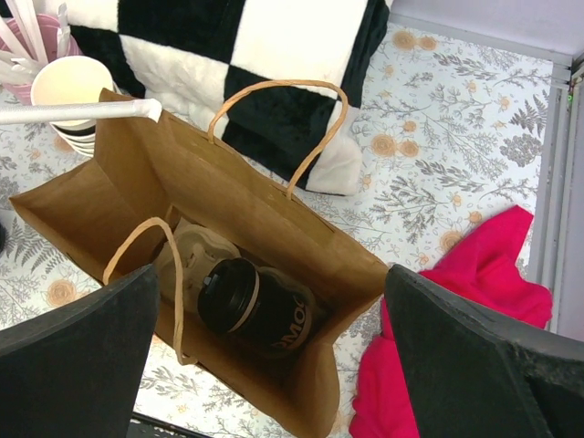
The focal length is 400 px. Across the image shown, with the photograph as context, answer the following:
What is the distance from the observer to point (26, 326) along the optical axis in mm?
86

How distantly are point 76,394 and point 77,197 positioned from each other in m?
0.246

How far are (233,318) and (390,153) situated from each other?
0.362 metres

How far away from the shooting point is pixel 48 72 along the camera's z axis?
1.402 ft

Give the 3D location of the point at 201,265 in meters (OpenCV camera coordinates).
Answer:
(-0.122, 0.063, 0.524)

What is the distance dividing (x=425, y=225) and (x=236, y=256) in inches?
11.21

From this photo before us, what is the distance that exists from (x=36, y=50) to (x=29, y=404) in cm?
57.6

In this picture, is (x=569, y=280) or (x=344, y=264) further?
(x=569, y=280)

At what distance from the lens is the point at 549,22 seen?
662mm

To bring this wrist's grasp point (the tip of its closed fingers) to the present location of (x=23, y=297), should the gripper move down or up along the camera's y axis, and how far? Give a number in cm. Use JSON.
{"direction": "down", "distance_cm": 9.2}

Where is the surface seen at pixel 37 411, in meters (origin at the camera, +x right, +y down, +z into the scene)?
(-0.048, 0.036, 0.071)

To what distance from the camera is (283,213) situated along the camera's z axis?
12.43 inches

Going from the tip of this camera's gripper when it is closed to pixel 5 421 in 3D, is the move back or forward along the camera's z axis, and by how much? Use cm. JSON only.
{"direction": "back", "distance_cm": 8.6}

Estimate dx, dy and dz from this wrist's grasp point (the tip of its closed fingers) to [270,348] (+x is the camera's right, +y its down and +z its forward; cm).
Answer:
(-1.8, 13.3, 31.4)

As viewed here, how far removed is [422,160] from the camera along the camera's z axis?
62.4 cm

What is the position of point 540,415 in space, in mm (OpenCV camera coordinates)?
(40, 32, 65)

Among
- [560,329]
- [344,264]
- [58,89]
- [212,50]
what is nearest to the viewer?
[344,264]

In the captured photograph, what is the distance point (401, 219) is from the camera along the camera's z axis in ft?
1.955

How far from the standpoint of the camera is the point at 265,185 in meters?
0.299

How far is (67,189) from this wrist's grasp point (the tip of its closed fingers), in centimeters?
21.0

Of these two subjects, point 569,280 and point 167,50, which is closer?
point 167,50

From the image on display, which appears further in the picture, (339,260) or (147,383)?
(147,383)

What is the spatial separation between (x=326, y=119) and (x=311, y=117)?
0.023 meters

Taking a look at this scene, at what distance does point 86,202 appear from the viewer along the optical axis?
30.4 centimetres

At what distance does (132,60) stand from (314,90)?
0.249 metres

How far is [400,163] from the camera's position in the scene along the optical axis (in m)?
0.620

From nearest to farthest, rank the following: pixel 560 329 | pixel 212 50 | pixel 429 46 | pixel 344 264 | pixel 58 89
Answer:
pixel 344 264 → pixel 58 89 → pixel 212 50 → pixel 560 329 → pixel 429 46
